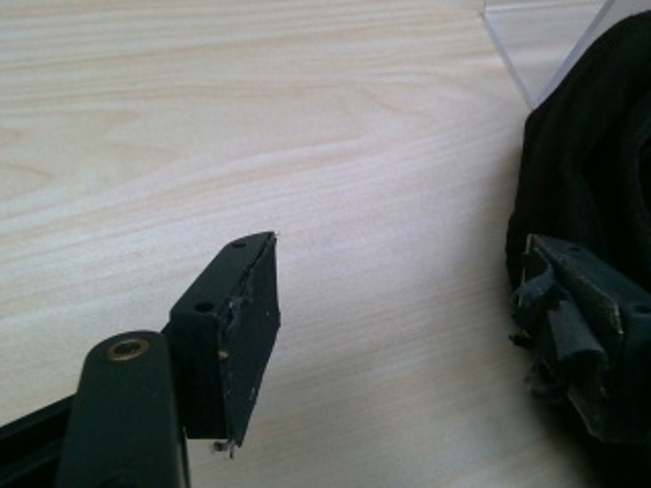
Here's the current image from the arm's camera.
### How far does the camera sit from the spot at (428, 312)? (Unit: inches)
Close to 5.9 inches.

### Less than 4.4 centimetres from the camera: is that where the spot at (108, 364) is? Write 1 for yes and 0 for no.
0

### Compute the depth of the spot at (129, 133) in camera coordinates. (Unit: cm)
Roughly 17.2 centimetres from the viewpoint.

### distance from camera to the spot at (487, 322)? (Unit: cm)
About 15.0 centimetres.

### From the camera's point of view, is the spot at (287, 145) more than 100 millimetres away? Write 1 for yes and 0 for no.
1

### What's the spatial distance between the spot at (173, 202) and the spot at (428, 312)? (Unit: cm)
Looks like 9.7 centimetres.

